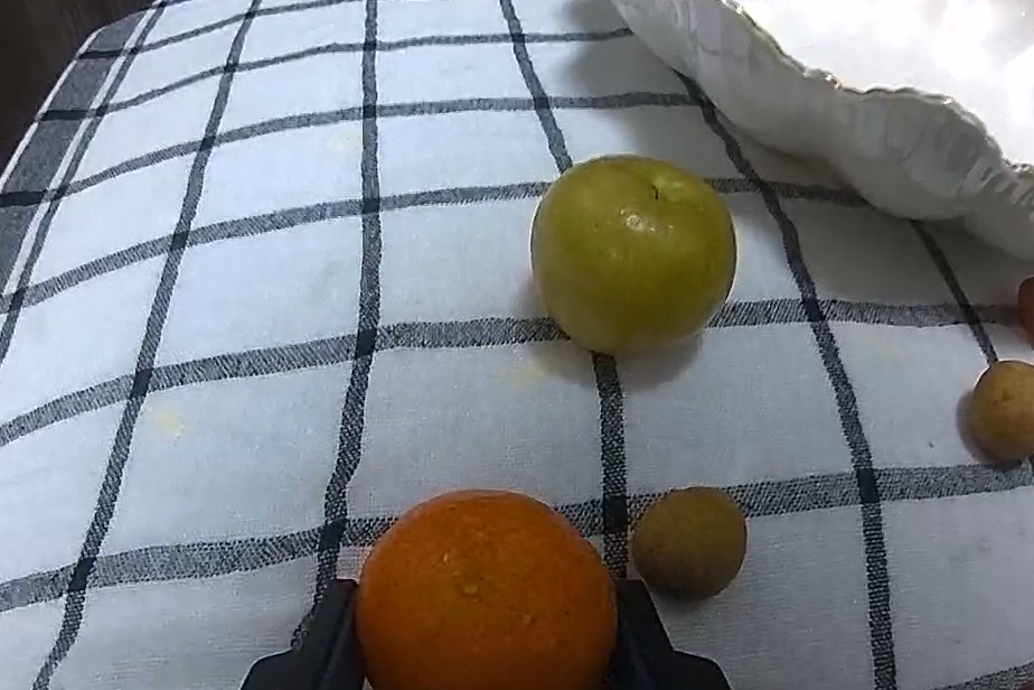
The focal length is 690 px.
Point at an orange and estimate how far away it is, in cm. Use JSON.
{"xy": [482, 603], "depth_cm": 9.7}
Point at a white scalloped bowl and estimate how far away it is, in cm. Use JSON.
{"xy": [893, 47], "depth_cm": 24.6}
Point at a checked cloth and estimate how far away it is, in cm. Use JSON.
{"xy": [241, 320], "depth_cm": 17.6}
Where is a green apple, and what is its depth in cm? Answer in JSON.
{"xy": [632, 239], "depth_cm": 13.5}
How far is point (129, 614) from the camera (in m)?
0.133
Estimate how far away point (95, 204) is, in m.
0.207
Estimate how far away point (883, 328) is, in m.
0.169
